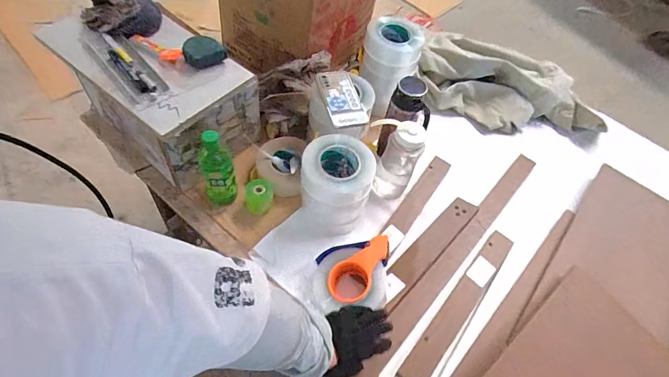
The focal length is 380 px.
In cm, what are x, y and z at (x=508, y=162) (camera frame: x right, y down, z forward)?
(45.8, -6.9, 99.1)

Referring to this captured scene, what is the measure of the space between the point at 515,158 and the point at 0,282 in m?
1.058

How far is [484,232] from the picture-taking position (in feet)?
2.812

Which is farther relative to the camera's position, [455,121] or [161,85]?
[455,121]

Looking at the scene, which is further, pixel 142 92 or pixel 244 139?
pixel 244 139

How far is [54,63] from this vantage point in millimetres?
1935

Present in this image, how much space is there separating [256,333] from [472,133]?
33.68 inches

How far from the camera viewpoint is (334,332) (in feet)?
1.896

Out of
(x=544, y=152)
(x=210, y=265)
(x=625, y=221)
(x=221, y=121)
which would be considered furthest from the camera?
(x=544, y=152)

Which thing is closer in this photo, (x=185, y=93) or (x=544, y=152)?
(x=185, y=93)

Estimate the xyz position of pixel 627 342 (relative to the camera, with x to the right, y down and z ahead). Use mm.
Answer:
(494, 258, 640)

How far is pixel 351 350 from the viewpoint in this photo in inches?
23.03

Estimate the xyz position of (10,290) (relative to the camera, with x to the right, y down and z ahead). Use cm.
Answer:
(-13.0, 4.1, 15.2)

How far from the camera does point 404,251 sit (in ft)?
2.657

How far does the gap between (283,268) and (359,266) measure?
0.166 metres

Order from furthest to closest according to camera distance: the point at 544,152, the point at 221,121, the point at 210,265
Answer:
the point at 544,152 > the point at 221,121 > the point at 210,265

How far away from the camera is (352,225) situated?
82.4cm

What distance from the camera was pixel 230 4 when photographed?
976 millimetres

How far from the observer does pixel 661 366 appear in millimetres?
640

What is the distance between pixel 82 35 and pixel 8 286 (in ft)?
2.678

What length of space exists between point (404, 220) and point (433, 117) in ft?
1.121

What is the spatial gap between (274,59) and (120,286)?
93.5 centimetres

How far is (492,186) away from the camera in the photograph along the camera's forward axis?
37.16 inches
